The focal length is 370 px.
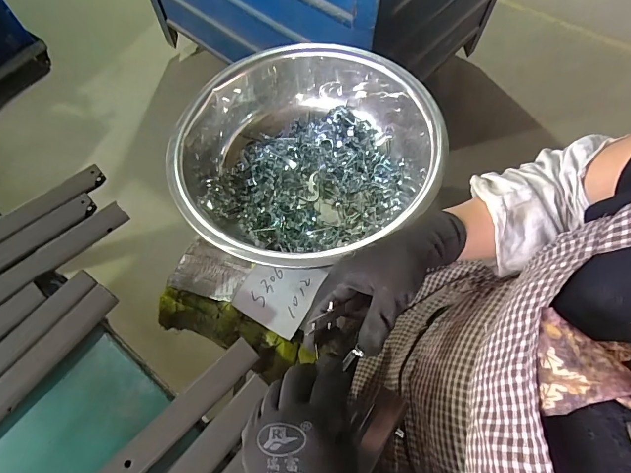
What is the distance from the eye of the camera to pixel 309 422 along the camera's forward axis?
242mm

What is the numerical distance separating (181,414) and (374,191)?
1.348 ft

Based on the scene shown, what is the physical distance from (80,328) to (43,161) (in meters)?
1.33

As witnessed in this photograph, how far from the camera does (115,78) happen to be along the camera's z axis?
1714 millimetres

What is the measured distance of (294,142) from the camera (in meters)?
0.63

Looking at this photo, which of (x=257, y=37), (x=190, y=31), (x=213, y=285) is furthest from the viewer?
(x=190, y=31)

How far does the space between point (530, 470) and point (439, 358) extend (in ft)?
0.61

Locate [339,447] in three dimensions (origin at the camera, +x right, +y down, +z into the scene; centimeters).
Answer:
(1.6, 14.1, 25.0)

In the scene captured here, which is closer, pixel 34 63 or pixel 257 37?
pixel 257 37

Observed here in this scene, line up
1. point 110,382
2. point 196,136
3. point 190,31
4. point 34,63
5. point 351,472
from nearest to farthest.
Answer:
point 351,472 < point 110,382 < point 196,136 < point 190,31 < point 34,63

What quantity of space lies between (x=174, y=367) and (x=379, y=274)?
97.2 centimetres

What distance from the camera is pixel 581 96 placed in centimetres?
166.3

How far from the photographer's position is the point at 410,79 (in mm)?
569

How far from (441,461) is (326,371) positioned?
0.458ft

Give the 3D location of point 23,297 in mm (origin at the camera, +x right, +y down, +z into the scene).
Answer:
(-305, 64, 388)

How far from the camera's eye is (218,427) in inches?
13.33

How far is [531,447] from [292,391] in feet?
0.47

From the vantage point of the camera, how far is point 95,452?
13.02 inches

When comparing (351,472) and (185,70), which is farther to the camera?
(185,70)

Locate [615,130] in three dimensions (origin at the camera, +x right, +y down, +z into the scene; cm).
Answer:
(136.3, -48.2, 170.5)

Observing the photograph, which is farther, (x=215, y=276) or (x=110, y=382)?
(x=215, y=276)

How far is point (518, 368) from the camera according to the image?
217 mm

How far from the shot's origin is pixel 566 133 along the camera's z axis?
165.6 centimetres
